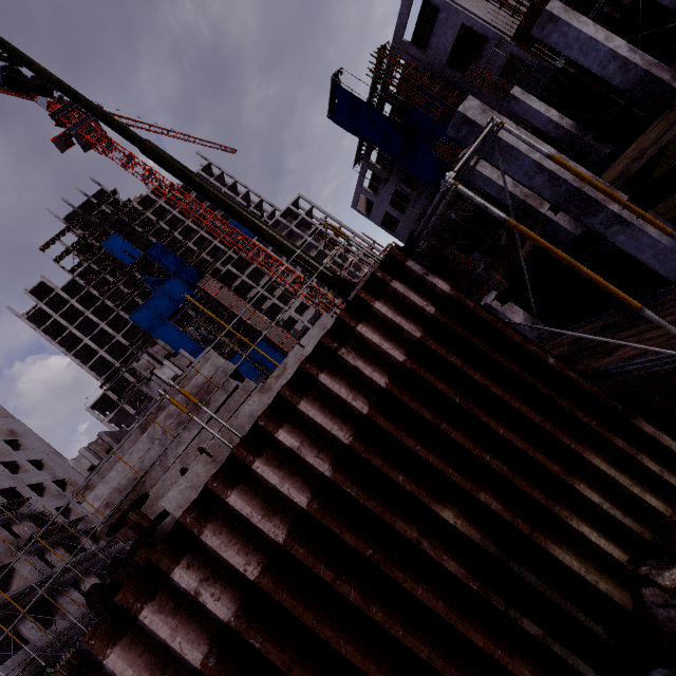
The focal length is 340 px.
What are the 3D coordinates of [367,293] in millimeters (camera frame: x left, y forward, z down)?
(-478, 5559, -738)

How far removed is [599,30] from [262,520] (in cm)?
1413

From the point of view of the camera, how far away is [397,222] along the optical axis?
1810 inches

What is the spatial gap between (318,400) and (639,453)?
5.12m

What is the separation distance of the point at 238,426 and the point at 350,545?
2.38m

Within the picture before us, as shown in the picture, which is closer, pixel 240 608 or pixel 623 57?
pixel 240 608

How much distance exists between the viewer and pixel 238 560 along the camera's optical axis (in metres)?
4.22

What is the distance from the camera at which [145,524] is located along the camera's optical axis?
20.3ft

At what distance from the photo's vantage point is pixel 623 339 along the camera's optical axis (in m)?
5.80

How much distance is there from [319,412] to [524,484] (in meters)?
3.18

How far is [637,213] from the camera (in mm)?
4945

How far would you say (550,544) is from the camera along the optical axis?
4.75m

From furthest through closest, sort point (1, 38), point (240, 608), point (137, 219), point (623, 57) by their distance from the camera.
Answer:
point (137, 219), point (623, 57), point (1, 38), point (240, 608)

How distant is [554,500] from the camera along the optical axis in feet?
16.4

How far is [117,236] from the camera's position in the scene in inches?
2800

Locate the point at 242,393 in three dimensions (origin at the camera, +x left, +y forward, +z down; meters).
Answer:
(2.27, 8.03, 1.32)

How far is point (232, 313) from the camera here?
66.2 m

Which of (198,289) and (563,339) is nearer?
(563,339)

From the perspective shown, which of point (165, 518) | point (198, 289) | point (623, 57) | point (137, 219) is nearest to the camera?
point (165, 518)

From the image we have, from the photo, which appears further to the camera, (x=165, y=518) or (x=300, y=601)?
(x=165, y=518)

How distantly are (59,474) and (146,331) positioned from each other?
3018 centimetres

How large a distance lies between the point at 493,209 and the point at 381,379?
2838mm

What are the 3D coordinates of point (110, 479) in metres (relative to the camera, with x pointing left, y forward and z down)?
(4.75, 7.05, 2.94)
